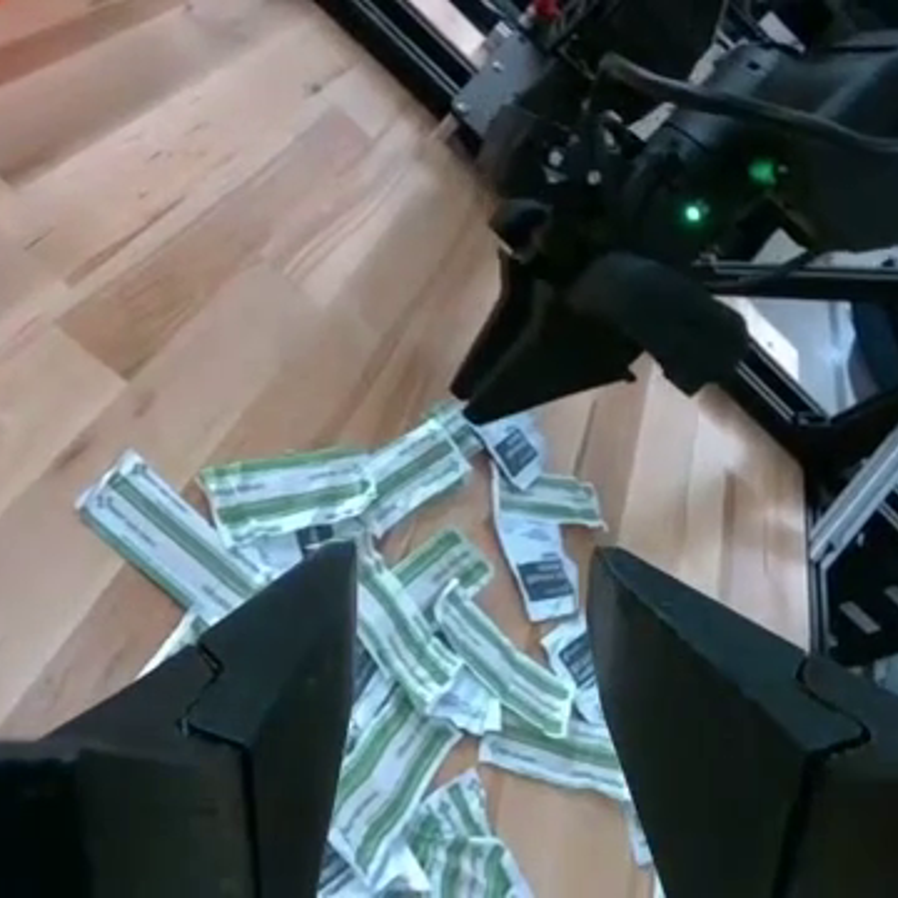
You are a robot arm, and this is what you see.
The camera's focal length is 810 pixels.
I need the approach-axis distance from the fingertips to the small white packet at <135, 510>. Answer in centimetres.
18.9 cm
I need the approach-axis distance from the fingertips to the white-and-green strip at <535, 694>. Answer in centimetres.
22.5 cm
Determine the lateral and vertical displacement of the end effector required to align it with the white-and-green strip at <535, 694> in the end effector's frame. Answer in centimetres.
right by 5.1 cm / down by 18.2 cm
Tell me if the small white packet at <135, 510> is further right than the fingers.
nope
